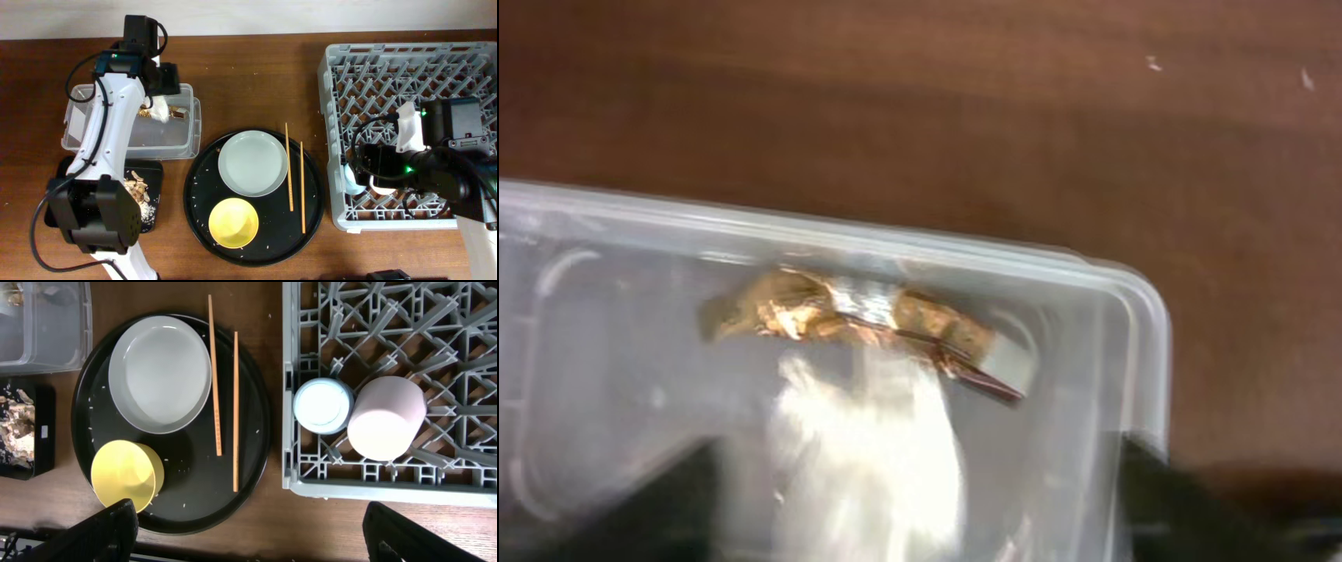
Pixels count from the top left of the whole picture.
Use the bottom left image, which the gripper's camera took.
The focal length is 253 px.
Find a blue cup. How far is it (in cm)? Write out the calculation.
Location: (322, 405)
Endpoints: (294, 396), (350, 414)
Span in the image = sqrt((350 - 294)^2 + (414 - 396)^2) = 59 px
Physical span: about 6.0 cm
Depth = focal length * physical span / span in the image = 253 * 6.0 / 59 = 25.7 cm
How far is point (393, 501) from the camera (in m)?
0.320
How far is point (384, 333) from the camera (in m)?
0.330
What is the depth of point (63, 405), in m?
0.482
